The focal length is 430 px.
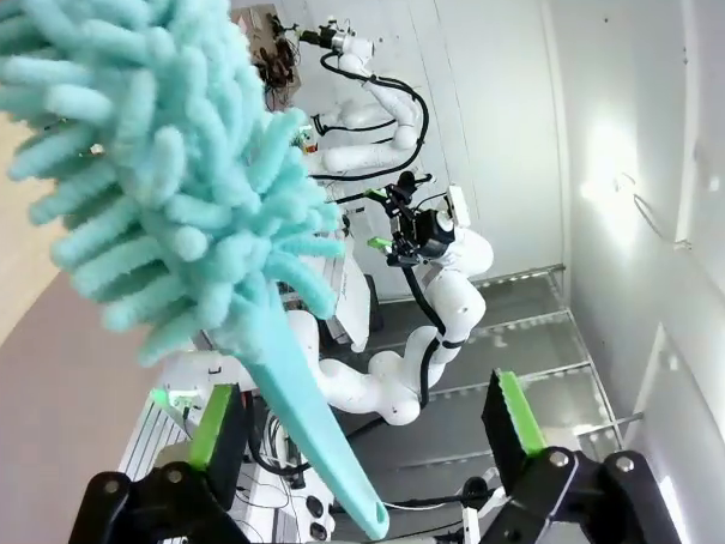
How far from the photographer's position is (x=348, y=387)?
1.039 meters

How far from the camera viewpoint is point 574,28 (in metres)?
2.337

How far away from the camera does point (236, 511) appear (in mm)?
1021

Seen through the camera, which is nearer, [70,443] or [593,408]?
[70,443]

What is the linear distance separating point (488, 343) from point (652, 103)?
236.4 centimetres

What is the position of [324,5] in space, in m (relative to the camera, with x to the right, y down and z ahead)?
(-0.283, -1.949, 2.766)

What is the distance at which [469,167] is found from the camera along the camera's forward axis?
11.434 feet

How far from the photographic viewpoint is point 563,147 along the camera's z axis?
328.6 centimetres

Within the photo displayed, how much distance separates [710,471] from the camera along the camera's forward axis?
151.2 centimetres

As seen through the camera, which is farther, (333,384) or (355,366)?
(355,366)

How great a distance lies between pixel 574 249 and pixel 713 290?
2.196 m

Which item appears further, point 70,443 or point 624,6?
point 624,6

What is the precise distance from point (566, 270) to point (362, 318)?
255.2 cm

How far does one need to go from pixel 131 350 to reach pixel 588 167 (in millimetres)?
3152

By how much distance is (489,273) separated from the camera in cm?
410.5

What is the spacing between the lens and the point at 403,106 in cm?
169.8

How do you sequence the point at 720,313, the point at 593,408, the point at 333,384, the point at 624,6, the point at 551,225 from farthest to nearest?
1. the point at 551,225
2. the point at 593,408
3. the point at 624,6
4. the point at 720,313
5. the point at 333,384

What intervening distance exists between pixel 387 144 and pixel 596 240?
82.15 inches

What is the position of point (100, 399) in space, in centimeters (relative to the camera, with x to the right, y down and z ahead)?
(-44.2, 21.3, 61.8)

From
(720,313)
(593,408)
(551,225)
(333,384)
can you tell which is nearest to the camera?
(333,384)

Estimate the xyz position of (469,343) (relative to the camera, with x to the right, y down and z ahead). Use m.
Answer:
(0.913, 0.609, 3.619)

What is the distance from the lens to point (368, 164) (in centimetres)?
183.4

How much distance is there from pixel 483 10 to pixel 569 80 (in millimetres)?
822
